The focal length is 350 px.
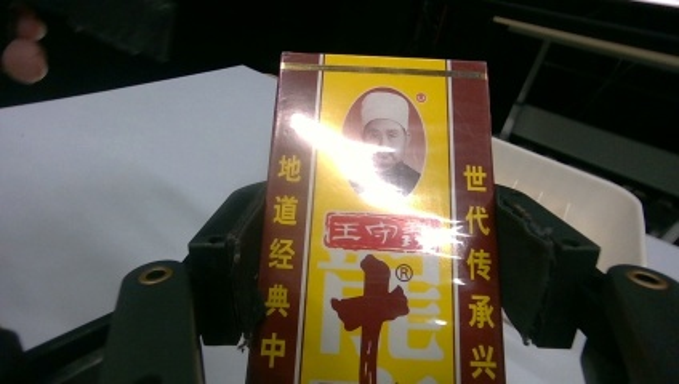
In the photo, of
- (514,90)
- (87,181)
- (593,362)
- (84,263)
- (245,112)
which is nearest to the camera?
(593,362)

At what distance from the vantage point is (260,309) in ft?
0.234

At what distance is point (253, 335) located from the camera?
0.233 feet

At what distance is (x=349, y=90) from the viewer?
8.5 cm

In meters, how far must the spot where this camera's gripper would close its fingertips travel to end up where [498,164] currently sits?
0.298

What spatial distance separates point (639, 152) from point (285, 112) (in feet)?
6.099

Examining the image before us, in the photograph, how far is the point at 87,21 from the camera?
0.148 m

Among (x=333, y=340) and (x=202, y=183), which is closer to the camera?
(x=333, y=340)

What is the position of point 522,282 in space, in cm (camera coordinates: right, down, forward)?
(3.7, 1.8, 6.9)

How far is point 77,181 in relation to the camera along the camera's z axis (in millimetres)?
351

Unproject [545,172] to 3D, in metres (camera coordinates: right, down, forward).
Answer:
(0.203, -0.019, 0.342)

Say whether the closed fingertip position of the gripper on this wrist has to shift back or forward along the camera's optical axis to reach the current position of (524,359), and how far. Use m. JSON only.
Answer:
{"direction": "forward", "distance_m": 0.149}

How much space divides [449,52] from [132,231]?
81.83 inches

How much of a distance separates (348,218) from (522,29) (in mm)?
1251

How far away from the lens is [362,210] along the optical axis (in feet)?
0.252

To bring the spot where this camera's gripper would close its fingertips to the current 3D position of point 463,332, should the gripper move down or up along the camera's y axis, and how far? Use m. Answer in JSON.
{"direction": "down", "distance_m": 0.022}

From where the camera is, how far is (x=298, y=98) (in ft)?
0.278

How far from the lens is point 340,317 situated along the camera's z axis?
0.071 meters

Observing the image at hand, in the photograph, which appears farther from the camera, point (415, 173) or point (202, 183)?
point (202, 183)

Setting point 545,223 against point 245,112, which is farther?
point 245,112

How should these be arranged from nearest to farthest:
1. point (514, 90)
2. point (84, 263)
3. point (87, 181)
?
point (84, 263), point (87, 181), point (514, 90)

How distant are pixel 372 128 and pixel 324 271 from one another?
35 mm

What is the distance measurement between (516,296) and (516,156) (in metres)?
0.321

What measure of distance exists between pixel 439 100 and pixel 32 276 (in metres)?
0.318

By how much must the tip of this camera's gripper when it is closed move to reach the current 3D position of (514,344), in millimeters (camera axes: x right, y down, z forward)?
(128, 113, 157)

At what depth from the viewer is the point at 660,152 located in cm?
139.5

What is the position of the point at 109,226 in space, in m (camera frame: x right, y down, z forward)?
(-0.205, 0.031, 0.309)
